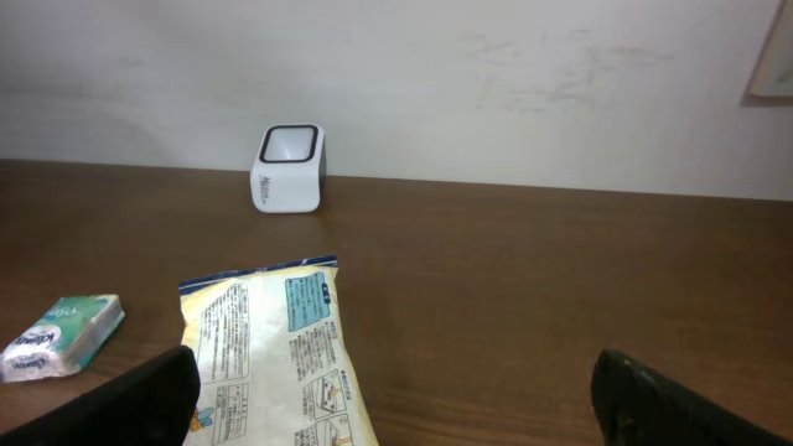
Input: How far are the tips of the gripper jaws from the packet at (53, 351) in centimeters? Digits only.
Output: 31.5
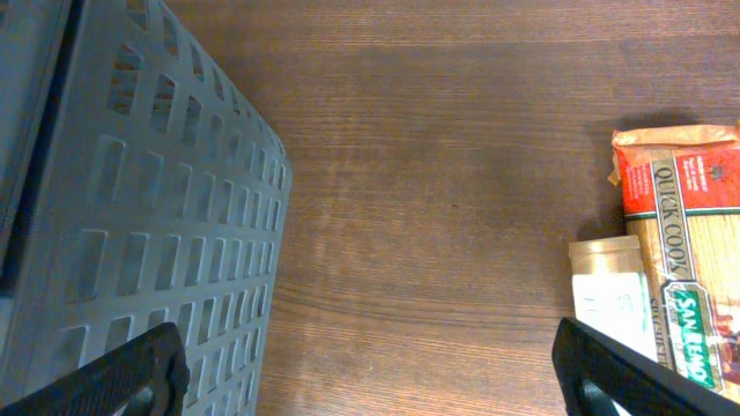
Input: How far are the tips of the gripper jaws from the pasta pack at (676, 162) in centimeters? Digits only.
Output: 31.5
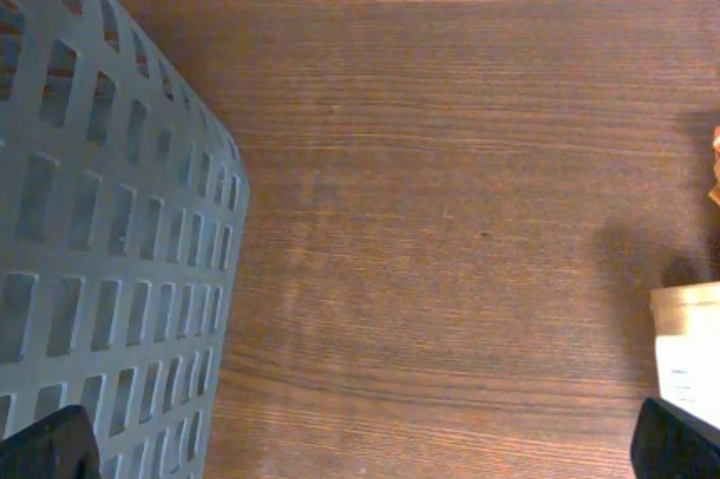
Input: How far are the tips of the gripper jaws from the grey basket at (41, 242) in centimeters? Digits only.
Output: 13.0
